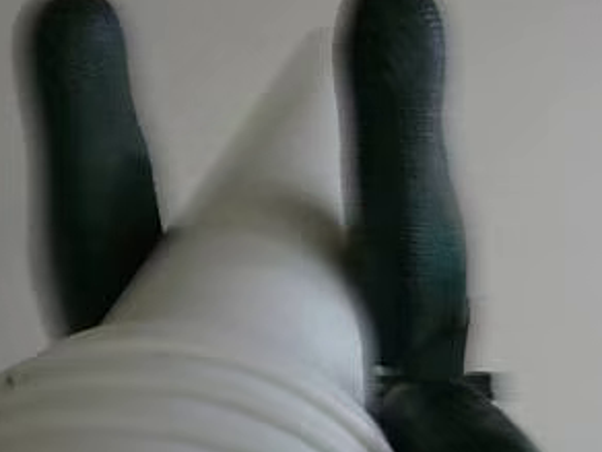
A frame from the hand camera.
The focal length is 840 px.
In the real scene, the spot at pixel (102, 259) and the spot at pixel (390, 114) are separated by 4.3 cm, point to point.
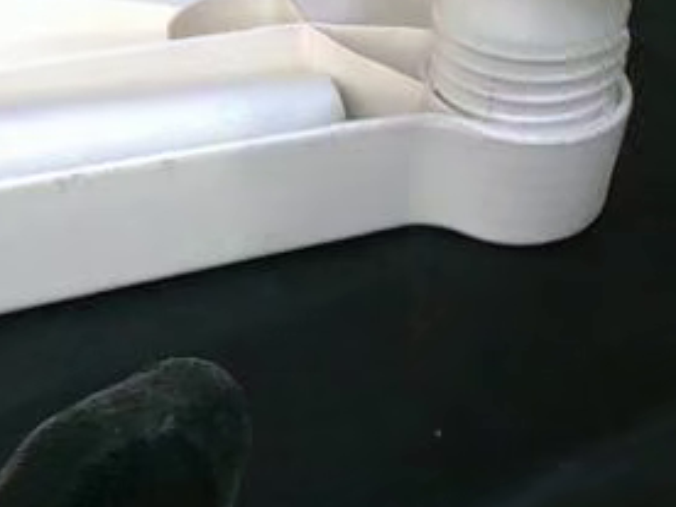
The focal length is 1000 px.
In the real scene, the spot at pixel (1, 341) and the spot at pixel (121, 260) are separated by 2.9 cm, point to point.
